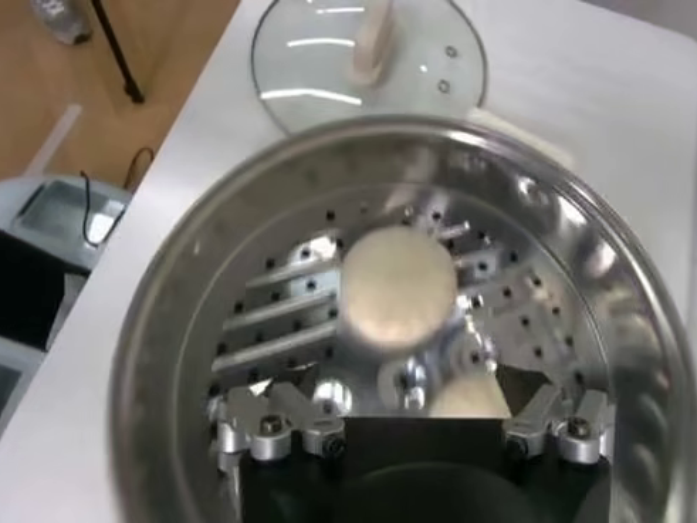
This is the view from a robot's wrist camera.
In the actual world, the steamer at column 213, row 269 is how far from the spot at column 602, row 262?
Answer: About 24.2 cm.
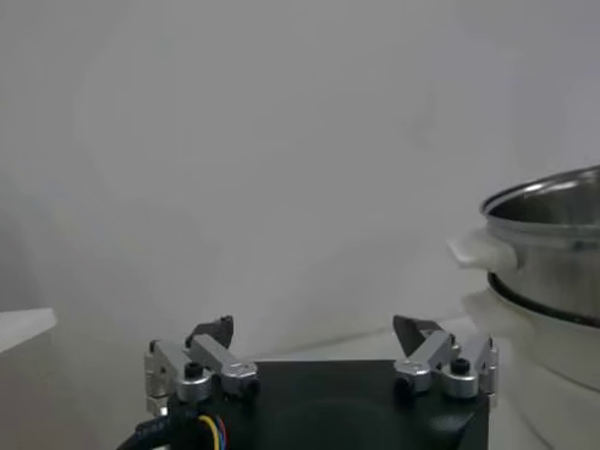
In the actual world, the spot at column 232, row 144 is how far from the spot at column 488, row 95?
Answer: About 39.8 cm.
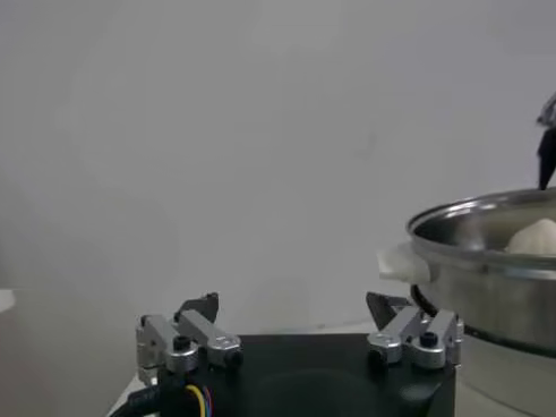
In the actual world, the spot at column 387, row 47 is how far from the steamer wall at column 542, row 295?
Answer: About 48.0 cm.
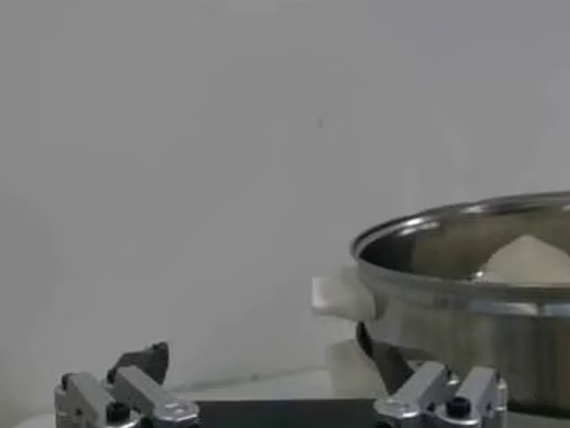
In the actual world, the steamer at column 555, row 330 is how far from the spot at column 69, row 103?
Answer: About 57.0 cm.
